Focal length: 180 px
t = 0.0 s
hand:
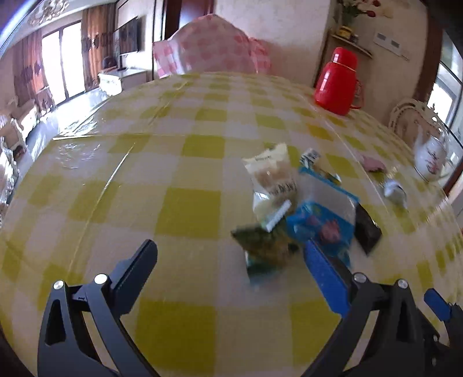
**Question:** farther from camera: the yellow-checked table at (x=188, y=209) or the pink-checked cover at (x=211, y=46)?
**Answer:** the pink-checked cover

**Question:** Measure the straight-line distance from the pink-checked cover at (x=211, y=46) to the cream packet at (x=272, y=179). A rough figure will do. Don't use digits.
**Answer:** one hundred eight centimetres

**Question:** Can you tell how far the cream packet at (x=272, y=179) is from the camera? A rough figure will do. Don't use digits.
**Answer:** seventeen centimetres

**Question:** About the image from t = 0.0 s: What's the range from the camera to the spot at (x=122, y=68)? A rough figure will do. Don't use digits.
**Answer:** two hundred sixty centimetres

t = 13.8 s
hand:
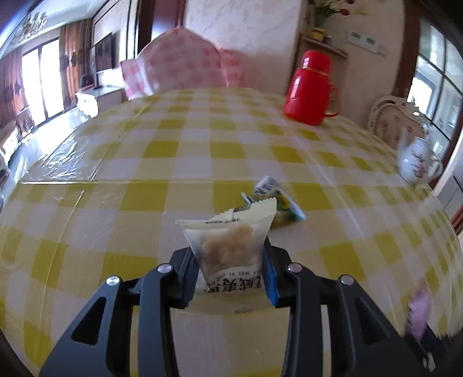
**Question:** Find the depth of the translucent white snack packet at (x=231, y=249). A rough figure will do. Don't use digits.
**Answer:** ten centimetres

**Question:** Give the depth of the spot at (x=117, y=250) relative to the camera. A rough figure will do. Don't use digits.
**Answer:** fifteen centimetres

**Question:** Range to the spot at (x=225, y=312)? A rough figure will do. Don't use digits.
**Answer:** twelve centimetres

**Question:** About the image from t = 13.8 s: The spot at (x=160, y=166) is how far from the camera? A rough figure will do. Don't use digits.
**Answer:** twenty-five centimetres

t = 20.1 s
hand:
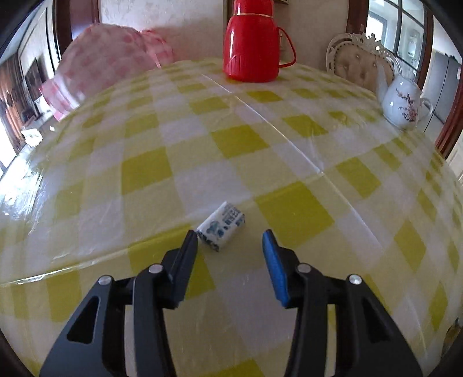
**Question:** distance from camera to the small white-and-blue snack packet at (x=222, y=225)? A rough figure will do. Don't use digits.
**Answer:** thirteen centimetres

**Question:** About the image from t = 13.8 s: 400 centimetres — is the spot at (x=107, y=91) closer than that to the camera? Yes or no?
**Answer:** yes

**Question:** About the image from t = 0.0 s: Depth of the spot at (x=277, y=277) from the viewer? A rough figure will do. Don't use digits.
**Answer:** thirteen centimetres

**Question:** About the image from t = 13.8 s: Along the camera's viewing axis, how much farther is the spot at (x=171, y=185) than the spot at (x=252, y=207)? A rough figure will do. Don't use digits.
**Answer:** eleven centimetres

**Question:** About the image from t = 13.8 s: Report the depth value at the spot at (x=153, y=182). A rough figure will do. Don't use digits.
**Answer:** twenty-two centimetres

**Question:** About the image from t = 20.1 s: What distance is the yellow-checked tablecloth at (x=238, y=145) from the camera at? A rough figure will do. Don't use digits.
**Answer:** twenty centimetres

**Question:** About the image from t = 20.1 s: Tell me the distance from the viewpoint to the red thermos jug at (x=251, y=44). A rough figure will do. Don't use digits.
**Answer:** twenty-nine centimetres

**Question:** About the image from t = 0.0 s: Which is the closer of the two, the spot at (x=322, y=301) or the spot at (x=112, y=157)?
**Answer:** the spot at (x=322, y=301)

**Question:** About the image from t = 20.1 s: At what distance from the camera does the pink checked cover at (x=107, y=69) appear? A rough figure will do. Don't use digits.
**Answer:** fifty-seven centimetres

